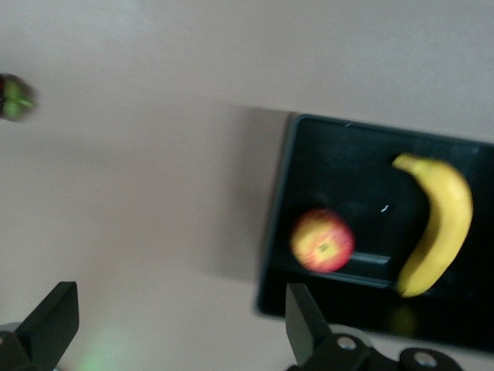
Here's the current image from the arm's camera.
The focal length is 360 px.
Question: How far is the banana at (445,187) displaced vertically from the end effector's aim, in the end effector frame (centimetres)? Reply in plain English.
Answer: Moving 1.6 centimetres up aligns it.

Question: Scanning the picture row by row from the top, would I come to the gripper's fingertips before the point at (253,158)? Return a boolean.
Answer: False.

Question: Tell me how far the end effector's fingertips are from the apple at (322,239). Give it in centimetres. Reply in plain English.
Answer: approx 29.7 centimetres

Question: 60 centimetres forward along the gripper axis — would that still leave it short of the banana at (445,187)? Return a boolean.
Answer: False

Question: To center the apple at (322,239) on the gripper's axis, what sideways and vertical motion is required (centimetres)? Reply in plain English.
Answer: The gripper should go 15.0 centimetres right and 4.5 centimetres down.

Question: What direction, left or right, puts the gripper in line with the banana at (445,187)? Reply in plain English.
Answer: From what I can see, right.

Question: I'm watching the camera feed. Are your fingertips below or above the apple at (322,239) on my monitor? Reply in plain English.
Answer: In the frame, the fingertips are below the apple at (322,239).

